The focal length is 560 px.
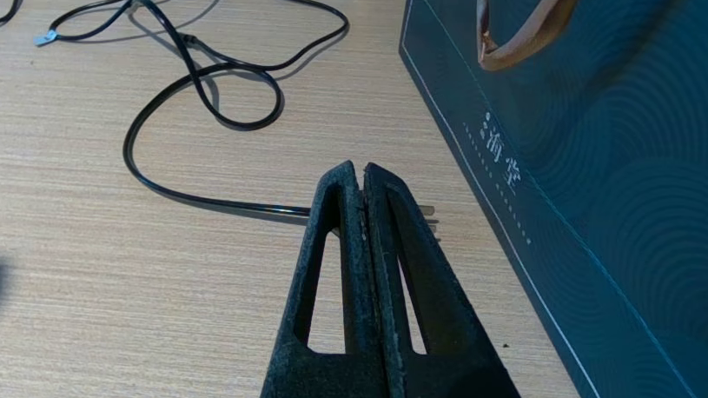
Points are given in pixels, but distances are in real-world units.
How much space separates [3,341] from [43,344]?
1.9cm

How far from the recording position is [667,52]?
6.86 inches

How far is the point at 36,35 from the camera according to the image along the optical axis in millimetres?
409

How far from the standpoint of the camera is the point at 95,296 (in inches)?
10.23

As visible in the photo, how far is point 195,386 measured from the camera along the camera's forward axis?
0.768 feet

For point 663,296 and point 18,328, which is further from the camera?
point 18,328

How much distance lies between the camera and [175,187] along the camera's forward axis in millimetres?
311

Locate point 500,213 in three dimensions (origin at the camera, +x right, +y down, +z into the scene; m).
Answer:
(0.073, 0.007, 0.290)

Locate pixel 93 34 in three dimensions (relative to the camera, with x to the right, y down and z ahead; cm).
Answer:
(-19.7, -12.4, 41.2)

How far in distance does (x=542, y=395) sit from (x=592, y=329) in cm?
3.7

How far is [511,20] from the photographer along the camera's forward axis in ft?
0.82

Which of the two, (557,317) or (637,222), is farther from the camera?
(557,317)

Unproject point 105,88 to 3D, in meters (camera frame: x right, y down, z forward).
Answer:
(-0.168, -0.075, 0.370)

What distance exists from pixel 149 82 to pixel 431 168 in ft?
0.65

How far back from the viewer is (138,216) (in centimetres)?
29.5

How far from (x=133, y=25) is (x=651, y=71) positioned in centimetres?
36.8

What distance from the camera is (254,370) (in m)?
0.24

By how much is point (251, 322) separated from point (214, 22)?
0.27 m

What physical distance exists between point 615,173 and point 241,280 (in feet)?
0.55

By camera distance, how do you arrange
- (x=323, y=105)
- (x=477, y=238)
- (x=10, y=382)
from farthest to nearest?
1. (x=323, y=105)
2. (x=477, y=238)
3. (x=10, y=382)

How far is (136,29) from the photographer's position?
1.383ft

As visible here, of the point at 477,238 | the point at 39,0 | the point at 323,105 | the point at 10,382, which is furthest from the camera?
the point at 39,0

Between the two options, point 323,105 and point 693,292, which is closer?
point 693,292
